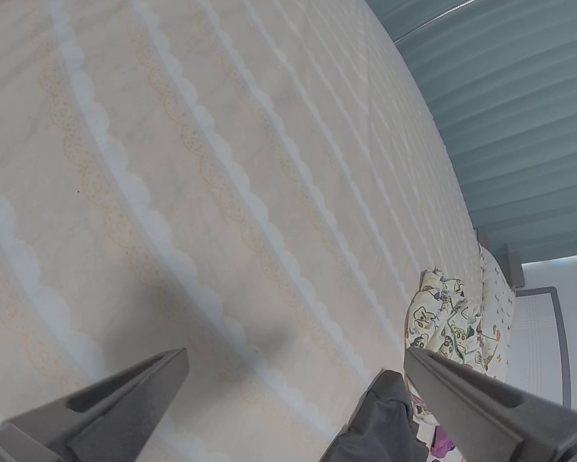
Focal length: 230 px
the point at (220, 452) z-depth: 12.0 centimetres
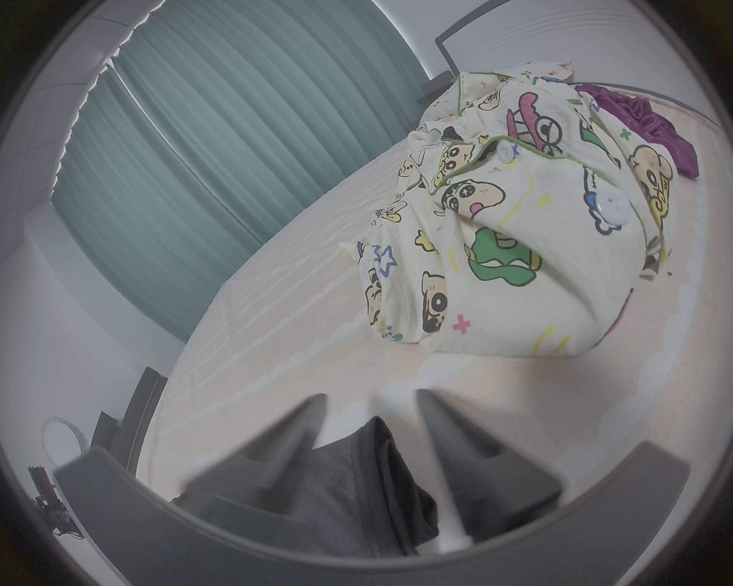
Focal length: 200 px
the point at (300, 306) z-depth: 24.8 centimetres
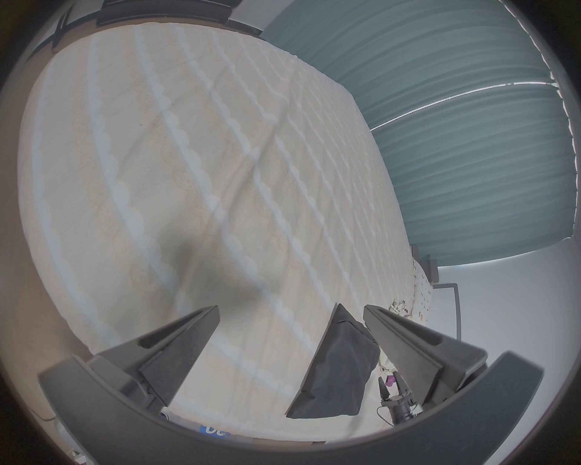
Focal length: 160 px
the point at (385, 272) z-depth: 50.9 centimetres
